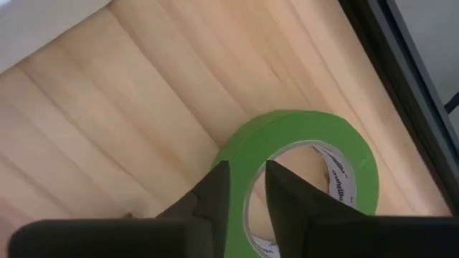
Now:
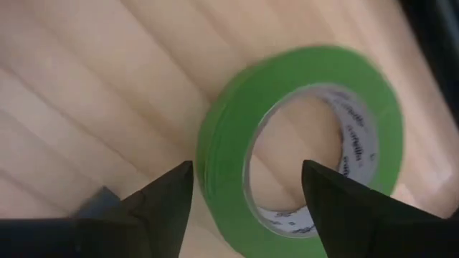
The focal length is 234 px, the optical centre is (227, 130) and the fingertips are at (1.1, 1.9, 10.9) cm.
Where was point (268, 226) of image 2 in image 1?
[261, 253]
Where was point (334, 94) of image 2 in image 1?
[322, 147]
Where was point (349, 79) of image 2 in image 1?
[333, 138]
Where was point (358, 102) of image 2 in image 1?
[340, 155]
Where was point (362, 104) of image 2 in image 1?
[343, 157]
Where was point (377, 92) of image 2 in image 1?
[356, 149]
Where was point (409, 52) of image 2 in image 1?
[388, 115]
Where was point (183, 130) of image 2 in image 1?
[194, 168]
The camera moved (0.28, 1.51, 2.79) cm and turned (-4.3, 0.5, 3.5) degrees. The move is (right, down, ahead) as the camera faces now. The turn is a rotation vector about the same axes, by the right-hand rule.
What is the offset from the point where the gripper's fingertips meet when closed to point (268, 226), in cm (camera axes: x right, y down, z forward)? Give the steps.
Same point in image 1: (261, 253)
Lens distortion: small
Corrected for the turn = (261, 253) rotated by (4.3, -0.5, -3.5) degrees = (264, 229)
Disparity in x = 264 − 268 = -4 px, too small to triangulate
Depth ≈ 11.9 cm
Right of the camera = (x − centre x) × depth ÷ focal length = (268 − 227) × 11.9 ÷ 234 = 2.1 cm
Down from the camera = (y − centre y) × depth ÷ focal length = (226 − 130) × 11.9 ÷ 234 = 4.9 cm
From the fingertips = (right, down, depth) − fingertips = (2.1, 4.9, 11.9) − (1.1, 1.9, 10.9) = (1.0, 3.0, 1.0) cm
Would the fingertips close on that exact spot? no
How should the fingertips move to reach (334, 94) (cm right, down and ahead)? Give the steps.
Same point in image 1: (322, 147)
Lens distortion: small
Corrected for the turn = (322, 147) rotated by (4.3, -0.5, -3.5) degrees = (320, 124)
Disparity in y = 124 − 94 = 30 px
Pixels from centre = 124 − 130 = -6 px
Depth = (focal length × move down − pixels from centre × move ahead) ÷ disparity = (234 × 1.51 − (-6) × 2.79) ÷ 30 = (353.34 − (-16.74)) ÷ 30 = 370.08 ÷ 30 = 12.3 cm
Right of the camera = (x − centre x) × depth ÷ focal length = (334 − 227) × 12.3 ÷ 234 = 5.6 cm
Down from the camera = (y − centre y) × depth ÷ focal length = (94 − 130) × 12.3 ÷ 234 = -1.9 cm
From the fingertips = (right, down, depth) − fingertips = (5.6, -1.9, 12.3) − (1.1, 1.9, 10.9) = (4.5, -3.8, 1.4) cm
Would the fingertips close on that exact spot? no
